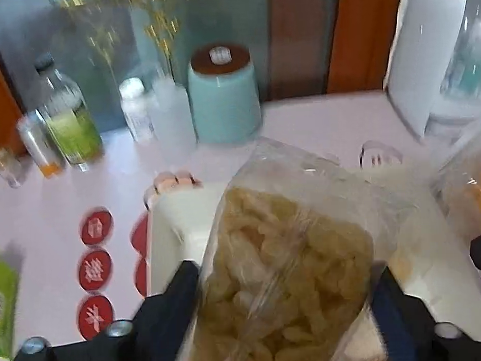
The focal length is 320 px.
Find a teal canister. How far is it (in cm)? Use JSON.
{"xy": [223, 90], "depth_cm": 41.5}
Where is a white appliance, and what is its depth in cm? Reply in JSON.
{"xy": [471, 41], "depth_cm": 38.0}
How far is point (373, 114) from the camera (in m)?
0.558
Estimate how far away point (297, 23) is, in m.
0.501
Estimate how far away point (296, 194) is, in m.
0.103
